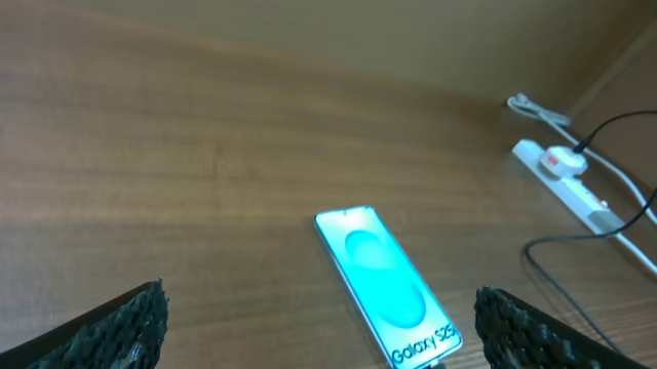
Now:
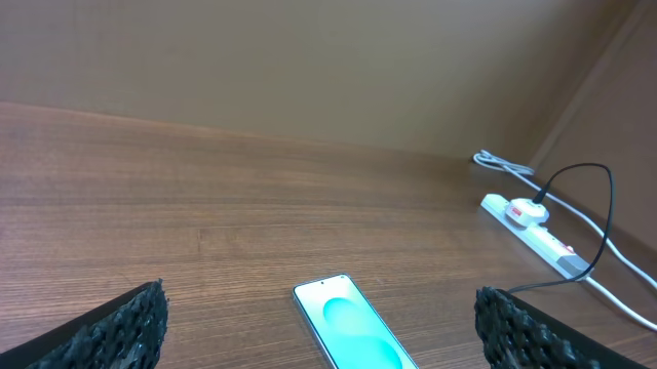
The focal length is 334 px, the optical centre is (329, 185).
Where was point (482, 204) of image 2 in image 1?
[514, 150]
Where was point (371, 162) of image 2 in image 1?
[398, 95]
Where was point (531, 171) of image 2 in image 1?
[567, 121]
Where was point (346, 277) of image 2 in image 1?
[370, 210]
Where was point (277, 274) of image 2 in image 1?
[297, 200]
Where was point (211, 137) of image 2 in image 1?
[228, 52]
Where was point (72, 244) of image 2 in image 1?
[78, 150]
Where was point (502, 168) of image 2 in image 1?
[537, 115]
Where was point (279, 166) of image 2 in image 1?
[301, 90]
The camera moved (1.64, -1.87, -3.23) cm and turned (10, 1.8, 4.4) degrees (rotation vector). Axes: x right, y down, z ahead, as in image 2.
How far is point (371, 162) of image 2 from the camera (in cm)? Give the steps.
Same point in image 1: (398, 95)
Lens distortion: small
Without the rotation = (398, 95) rotated by (-10, -1.8, -4.4) degrees = (380, 151)
Parallax in y = 151 - 162 = -11 px
Pixels from centre = 151 - 185 = -34 px
Depth = (focal length · move down - pixels from centre · move ahead) / parallax = (334 · (-1.87) - (-34) · (-3.23)) / (-11) = (-624.58 - 109.82) / (-11) = -734.4 / (-11) = 66.8 cm
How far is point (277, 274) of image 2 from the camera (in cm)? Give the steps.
Same point in image 1: (297, 200)
Lens distortion: small
Without the rotation = (297, 200) rotated by (-10, -1.8, -4.4) degrees = (289, 263)
Parallax in x = 289 - 277 = 12 px
Pixels from centre = 289 - 329 = -40 px
Depth = (focal length · move right - pixels from centre · move ahead) / parallax = (334 · 1.64 - (-40) · (-3.23)) / 12 = (547.76 - 129.2) / 12 = 418.56 / 12 = 34.9 cm
